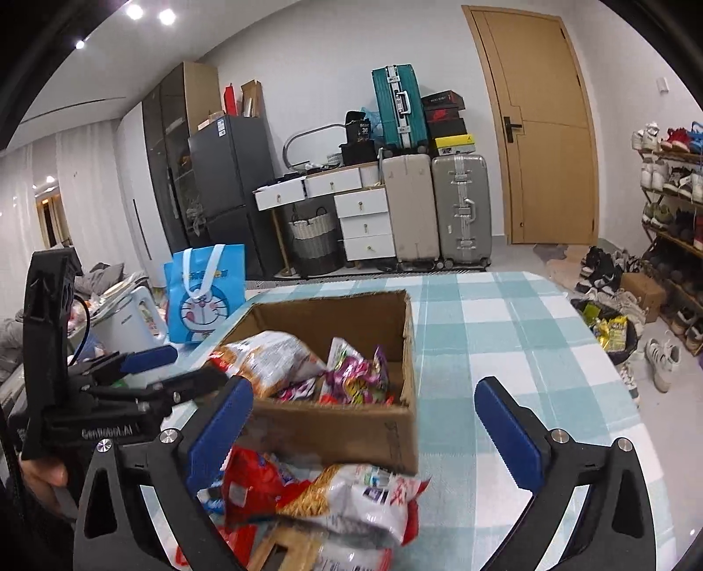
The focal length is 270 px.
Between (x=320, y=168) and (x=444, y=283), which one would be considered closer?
(x=444, y=283)

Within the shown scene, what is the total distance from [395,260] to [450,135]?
1.088 metres

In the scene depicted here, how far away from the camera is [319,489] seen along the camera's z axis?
164 millimetres

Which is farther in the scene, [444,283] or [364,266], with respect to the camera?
[364,266]

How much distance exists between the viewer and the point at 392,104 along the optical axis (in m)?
1.437

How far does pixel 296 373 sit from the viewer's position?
26.2 cm

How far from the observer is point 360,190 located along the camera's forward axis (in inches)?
73.86

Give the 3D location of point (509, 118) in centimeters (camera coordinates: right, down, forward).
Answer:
(128.5, -164.2, 169.9)

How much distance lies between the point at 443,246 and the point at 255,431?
1900mm

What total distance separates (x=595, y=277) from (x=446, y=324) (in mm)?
1560

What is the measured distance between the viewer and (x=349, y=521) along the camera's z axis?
0.478 feet

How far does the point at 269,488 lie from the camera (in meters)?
0.169

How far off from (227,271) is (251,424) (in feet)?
1.879

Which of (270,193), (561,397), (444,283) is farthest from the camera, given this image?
(270,193)

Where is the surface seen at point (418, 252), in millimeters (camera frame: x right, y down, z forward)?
(415, -395, 1997)

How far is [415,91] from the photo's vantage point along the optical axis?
1.335m

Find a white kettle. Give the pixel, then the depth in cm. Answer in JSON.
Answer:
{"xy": [132, 321], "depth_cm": 52.0}

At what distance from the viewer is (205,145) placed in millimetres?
1899

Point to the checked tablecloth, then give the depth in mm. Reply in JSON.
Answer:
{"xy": [505, 334], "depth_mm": 380}
